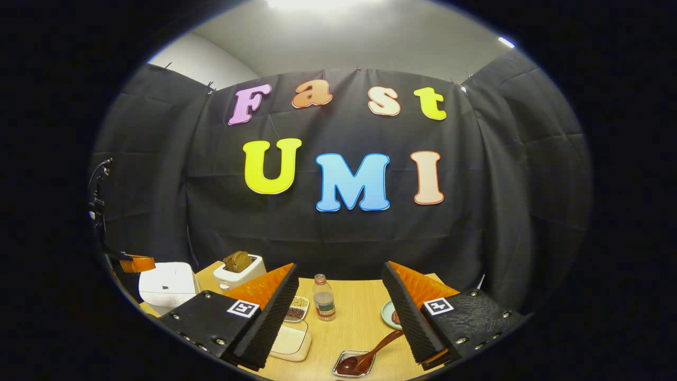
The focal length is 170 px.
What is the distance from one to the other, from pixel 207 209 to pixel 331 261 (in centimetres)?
76.1

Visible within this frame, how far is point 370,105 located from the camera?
838 millimetres

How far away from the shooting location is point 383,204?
78.2cm

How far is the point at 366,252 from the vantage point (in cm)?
77.8

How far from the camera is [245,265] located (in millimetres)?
492

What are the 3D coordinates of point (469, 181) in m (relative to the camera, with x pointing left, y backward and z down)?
(-0.718, -0.749, -0.081)

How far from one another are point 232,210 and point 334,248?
59.0cm

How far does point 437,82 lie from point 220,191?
1.666 m

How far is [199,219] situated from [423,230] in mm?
1218

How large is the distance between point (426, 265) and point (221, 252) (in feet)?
3.750

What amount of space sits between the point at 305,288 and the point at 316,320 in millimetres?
204

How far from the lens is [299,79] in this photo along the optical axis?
0.846 m

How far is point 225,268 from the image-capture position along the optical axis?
46.5 centimetres

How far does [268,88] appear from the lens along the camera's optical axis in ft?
2.719

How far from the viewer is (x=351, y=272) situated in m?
0.777

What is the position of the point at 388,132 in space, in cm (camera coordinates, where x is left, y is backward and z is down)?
(-25.3, -81.7, -36.7)

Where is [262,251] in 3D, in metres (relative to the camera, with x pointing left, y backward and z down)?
(0.410, -0.796, 0.343)

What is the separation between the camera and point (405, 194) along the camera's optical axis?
0.784 metres
